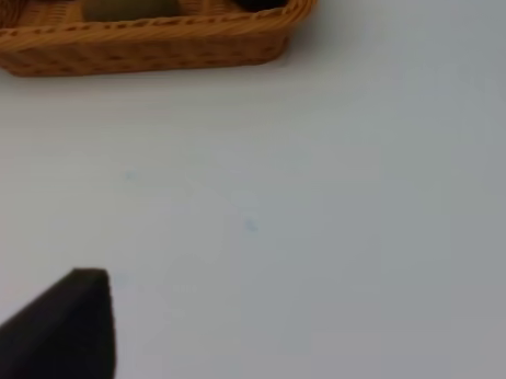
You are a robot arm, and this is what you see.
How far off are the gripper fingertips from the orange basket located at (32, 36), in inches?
17.2 in
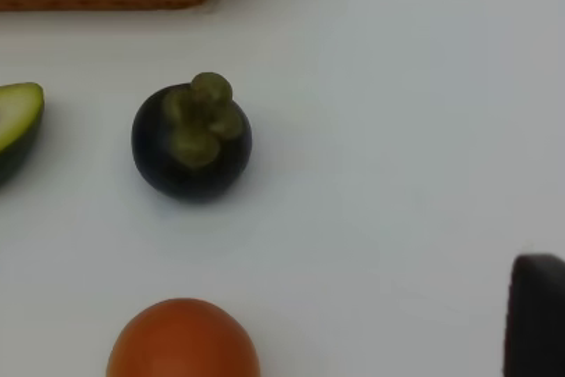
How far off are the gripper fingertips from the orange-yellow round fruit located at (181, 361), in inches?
8.9 in
